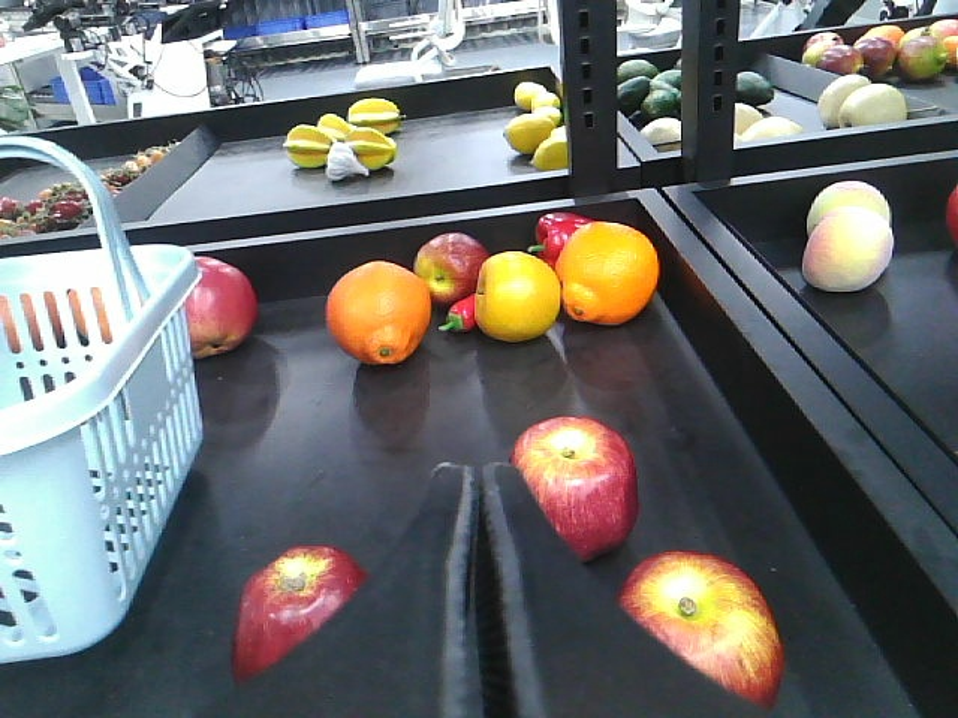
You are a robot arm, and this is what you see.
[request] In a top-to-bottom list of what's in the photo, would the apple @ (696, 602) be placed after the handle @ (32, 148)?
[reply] yes
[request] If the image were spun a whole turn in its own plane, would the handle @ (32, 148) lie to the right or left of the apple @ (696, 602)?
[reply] left
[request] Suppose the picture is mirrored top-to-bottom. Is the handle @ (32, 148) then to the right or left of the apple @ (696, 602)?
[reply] left
